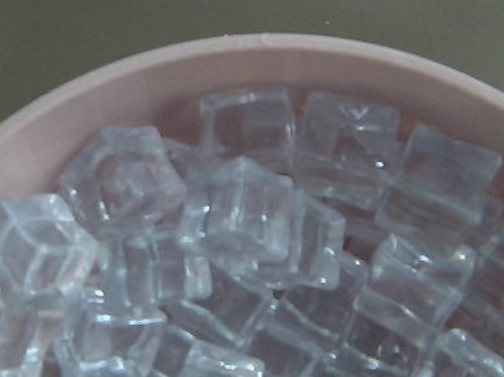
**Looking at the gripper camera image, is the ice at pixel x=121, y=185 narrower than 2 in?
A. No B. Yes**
B

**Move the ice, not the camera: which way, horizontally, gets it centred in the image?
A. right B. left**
A

